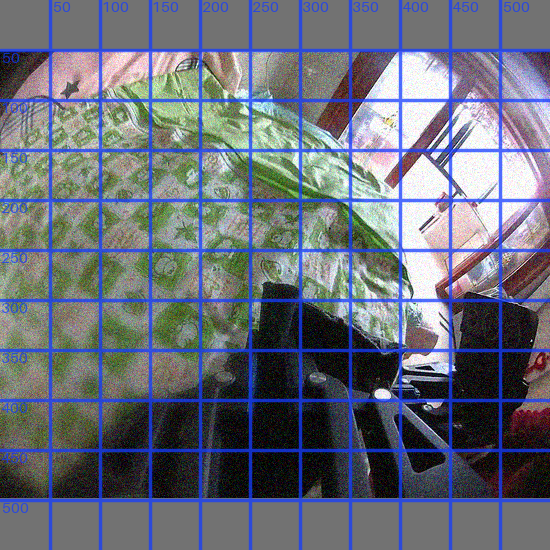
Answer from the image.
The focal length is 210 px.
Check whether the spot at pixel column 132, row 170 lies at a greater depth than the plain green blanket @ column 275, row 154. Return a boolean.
false

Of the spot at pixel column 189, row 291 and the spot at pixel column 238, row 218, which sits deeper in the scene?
spot at pixel column 238, row 218

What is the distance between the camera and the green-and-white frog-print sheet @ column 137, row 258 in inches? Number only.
6.3

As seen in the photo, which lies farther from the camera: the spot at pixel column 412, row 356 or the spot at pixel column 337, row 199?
spot at pixel column 412, row 356

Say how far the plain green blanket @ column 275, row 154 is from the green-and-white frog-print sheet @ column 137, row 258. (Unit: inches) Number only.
11.9

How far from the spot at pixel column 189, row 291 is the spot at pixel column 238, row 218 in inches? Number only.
4.1

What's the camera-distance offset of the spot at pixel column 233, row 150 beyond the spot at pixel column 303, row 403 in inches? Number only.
7.8

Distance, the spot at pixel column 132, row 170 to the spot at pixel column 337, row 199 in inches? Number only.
10.8

